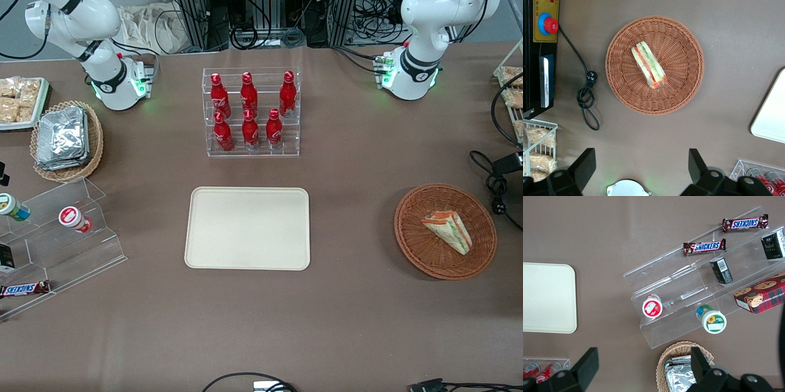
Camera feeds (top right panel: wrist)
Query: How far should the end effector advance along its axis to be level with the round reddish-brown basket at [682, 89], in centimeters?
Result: Roughly 36.7 centimeters ahead of the tips.
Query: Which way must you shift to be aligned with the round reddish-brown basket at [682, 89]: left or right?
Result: I'd say right.
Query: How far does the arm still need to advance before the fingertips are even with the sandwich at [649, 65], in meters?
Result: Roughly 0.281 meters.
